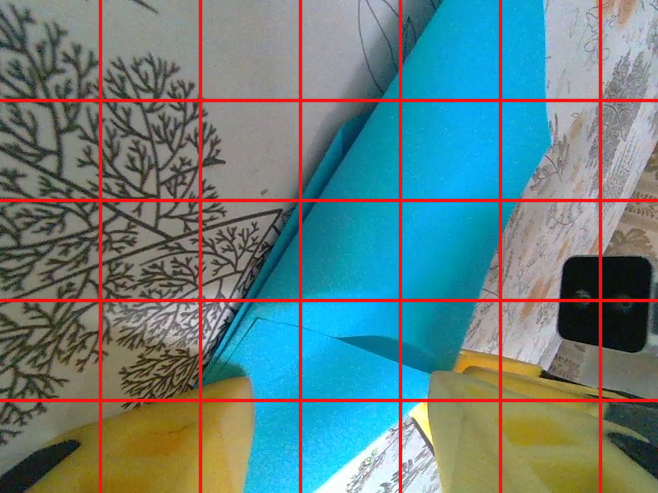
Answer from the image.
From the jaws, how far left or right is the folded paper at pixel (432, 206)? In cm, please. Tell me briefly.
It's 2.5 centimeters to the right.
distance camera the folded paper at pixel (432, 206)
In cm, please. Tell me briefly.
11.0 centimeters.
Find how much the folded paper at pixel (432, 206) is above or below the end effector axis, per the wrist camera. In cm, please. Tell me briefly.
3.4 centimeters up in the wrist view.
